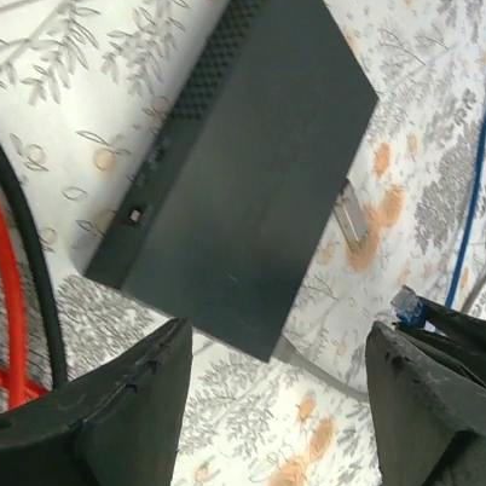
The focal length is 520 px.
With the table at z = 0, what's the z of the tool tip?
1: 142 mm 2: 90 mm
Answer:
2
